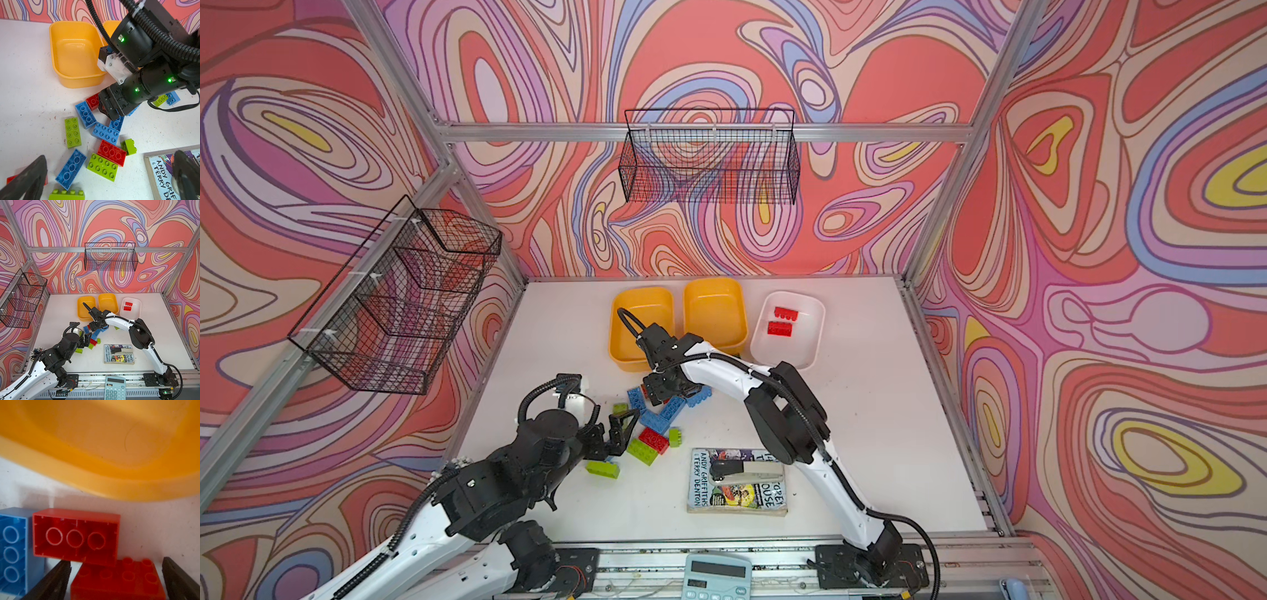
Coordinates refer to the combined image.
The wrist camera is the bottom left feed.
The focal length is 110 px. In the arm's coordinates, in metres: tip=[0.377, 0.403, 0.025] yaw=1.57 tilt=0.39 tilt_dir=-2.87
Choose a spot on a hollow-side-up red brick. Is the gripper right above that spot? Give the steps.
Hollow-side-up red brick: pixel (76, 536)
Where the gripper would land: (113, 563)
Error right in the image ≈ -0.029 m
Error up in the image ≈ 0.024 m
Image right, in the arm's axes = (cos(yaw), sin(yaw)) = (cos(1.57), sin(1.57)) = (0.001, 1.000)
Image up, in the arm's axes = (-sin(yaw), cos(yaw)) = (-1.000, 0.001)
Move = error right · image right + error up · image up = -0.029 · (0.001, 1.000) + 0.024 · (-1.000, 0.001) = (-0.024, -0.029) m
Target = tip + move = (0.377, 0.403) + (-0.024, -0.029) = (0.353, 0.374) m
Length of the move = √((-0.024)² + (-0.029)²) = 0.038 m
Lined up (within 0.02 m)? 0.038 ≥ 0.02, so no
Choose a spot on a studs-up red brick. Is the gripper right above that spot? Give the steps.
Studs-up red brick: pixel (117, 581)
Where the gripper would land: (113, 563)
Error right in the image ≈ 0.004 m
Error up in the image ≈ -0.003 m
Image right, in the arm's axes = (cos(yaw), sin(yaw)) = (cos(1.57), sin(1.57)) = (0.001, 1.000)
Image up, in the arm's axes = (-sin(yaw), cos(yaw)) = (-1.000, 0.001)
Move = error right · image right + error up · image up = 0.004 · (0.001, 1.000) + (-0.003) · (-1.000, 0.001) = (0.003, 0.004) m
Target = tip + move = (0.377, 0.403) + (0.003, 0.004) = (0.380, 0.407) m
Length of the move = √(0.003² + 0.004²) = 0.005 m
Lined up (within 0.02 m)? 0.005 < 0.02, so yes
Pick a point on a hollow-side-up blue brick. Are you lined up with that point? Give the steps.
Hollow-side-up blue brick: pixel (10, 550)
Where the gripper would land: (113, 563)
Error right in the image ≈ -0.086 m
Error up in the image ≈ 0.011 m
Image right, in the arm's axes = (cos(yaw), sin(yaw)) = (cos(1.57), sin(1.57)) = (0.001, 1.000)
Image up, in the arm's axes = (-sin(yaw), cos(yaw)) = (-1.000, 0.001)
Move = error right · image right + error up · image up = -0.086 · (0.001, 1.000) + 0.011 · (-1.000, 0.001) = (-0.011, -0.086) m
Target = tip + move = (0.377, 0.403) + (-0.011, -0.086) = (0.366, 0.317) m
Length of the move = √((-0.011)² + (-0.086)²) = 0.087 m
Lined up (within 0.02 m)? 0.087 ≥ 0.02, so no
